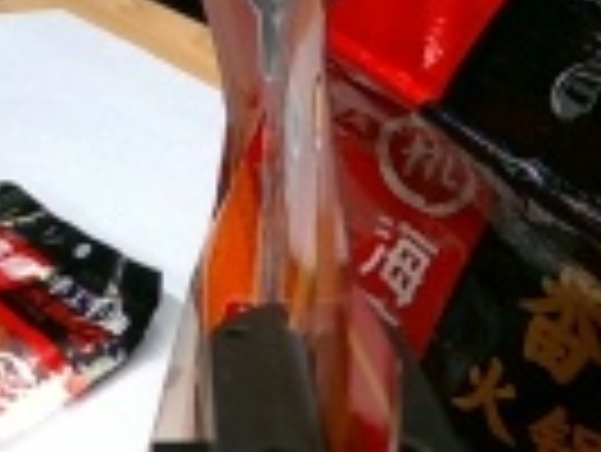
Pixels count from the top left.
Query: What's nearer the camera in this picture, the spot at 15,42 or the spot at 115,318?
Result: Should be the spot at 115,318.
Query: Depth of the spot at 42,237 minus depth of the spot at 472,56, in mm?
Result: Roughly 254 millimeters farther from the camera.
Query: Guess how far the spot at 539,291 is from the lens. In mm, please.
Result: Roughly 202 millimeters from the viewpoint.
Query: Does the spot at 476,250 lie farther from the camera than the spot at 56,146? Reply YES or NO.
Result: NO
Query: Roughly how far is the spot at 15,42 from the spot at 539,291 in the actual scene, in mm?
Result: Roughly 493 millimeters.
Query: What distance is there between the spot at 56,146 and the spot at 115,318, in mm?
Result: It comes to 157 millimeters.
